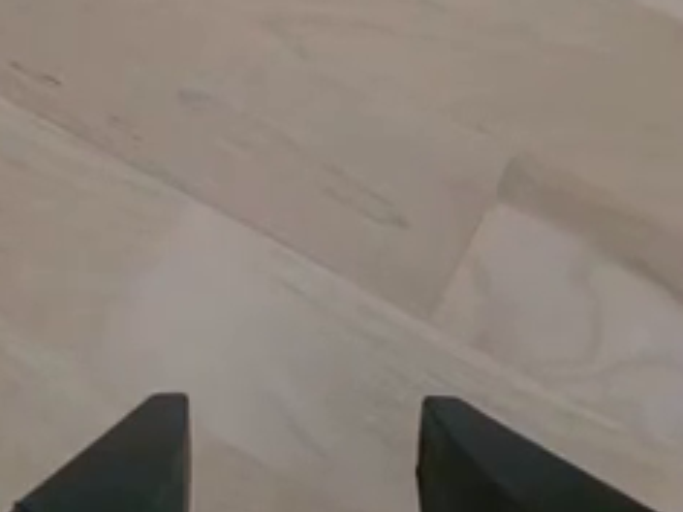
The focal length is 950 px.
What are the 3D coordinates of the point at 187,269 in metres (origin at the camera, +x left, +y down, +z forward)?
(0.037, 0.003, 0.221)

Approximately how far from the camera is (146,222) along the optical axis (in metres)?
0.22

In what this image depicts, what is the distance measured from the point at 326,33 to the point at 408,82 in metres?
0.02

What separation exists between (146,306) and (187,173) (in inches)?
1.35

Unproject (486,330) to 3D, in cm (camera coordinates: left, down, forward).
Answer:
(-3.2, 1.7, 21.9)

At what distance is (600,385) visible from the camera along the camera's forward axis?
0.22 m

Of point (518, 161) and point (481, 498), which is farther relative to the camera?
point (518, 161)

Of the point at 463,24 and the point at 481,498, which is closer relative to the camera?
the point at 481,498

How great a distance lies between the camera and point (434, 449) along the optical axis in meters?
0.10

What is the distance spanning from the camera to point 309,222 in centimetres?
22.4

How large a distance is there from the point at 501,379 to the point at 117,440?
141mm

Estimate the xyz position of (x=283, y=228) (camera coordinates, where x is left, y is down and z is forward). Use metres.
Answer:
(0.014, -0.007, 0.224)

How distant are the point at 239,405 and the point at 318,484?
0.082 feet

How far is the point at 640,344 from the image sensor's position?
219 mm

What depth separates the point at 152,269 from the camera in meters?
0.22

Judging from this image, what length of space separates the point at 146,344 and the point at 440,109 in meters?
0.09

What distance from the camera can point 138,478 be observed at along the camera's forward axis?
0.08 meters

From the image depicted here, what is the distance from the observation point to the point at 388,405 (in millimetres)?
215

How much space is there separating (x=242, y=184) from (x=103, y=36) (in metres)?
0.05

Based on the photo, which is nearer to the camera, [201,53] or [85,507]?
[85,507]

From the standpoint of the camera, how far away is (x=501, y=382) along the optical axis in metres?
0.22
